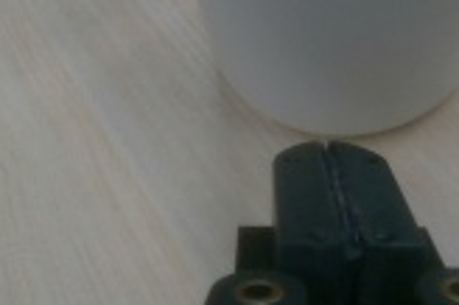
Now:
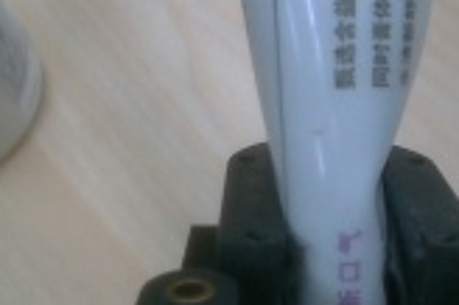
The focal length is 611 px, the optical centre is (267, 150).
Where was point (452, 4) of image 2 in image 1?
out of view
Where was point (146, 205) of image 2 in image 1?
out of view
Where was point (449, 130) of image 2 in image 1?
out of view
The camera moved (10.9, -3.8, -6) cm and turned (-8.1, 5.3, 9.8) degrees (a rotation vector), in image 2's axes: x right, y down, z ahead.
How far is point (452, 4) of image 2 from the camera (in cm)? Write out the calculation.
Same point in image 1: out of view, so can't triangulate
Estimated depth ≈ 21.9 cm
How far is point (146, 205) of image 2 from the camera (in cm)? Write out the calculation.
Same point in image 1: out of view, so can't triangulate
Estimated depth ≈ 20.4 cm
